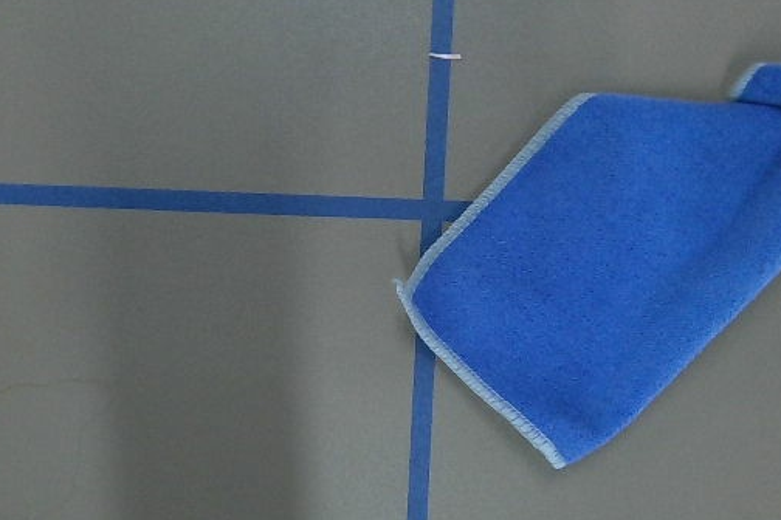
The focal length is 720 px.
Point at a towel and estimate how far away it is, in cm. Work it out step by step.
Location: (629, 280)
Endpoints: (553, 117), (737, 316)
Apparent size = sqrt((737 - 553)^2 + (316 - 117)^2) = 271 px
Real size: about 12.3 cm
Depth = focal length * real size / apparent size = 720 * 12.3 / 271 = 32.7 cm
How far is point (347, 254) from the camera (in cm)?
34.8
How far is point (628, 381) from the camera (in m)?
0.338
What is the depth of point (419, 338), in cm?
35.2
